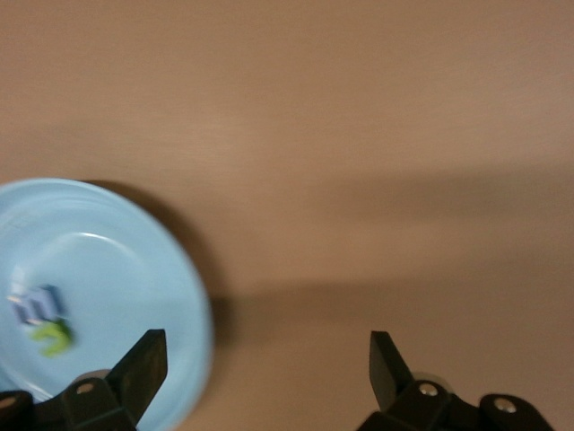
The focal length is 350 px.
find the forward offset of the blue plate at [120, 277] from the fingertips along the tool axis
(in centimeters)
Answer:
8.6 cm
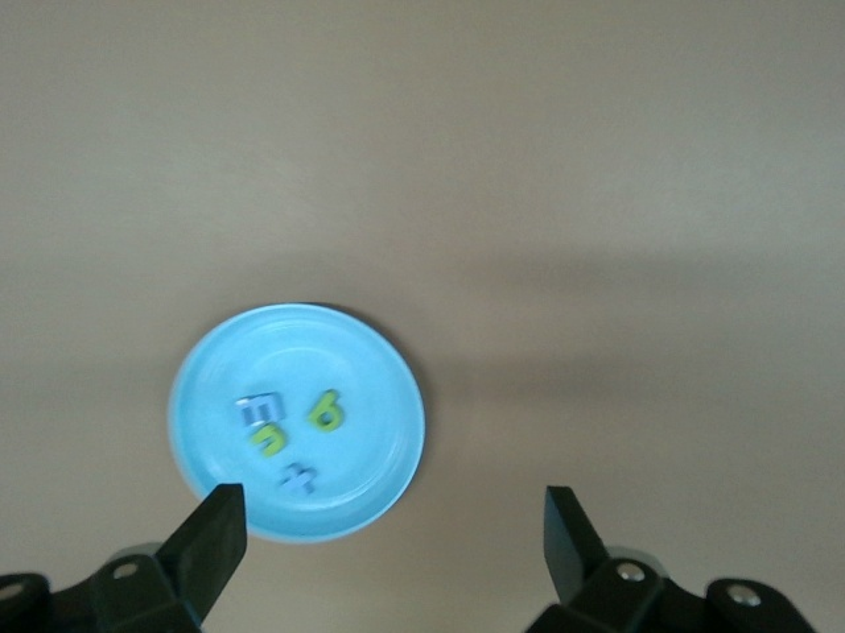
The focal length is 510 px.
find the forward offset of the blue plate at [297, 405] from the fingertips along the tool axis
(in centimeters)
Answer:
25.6 cm
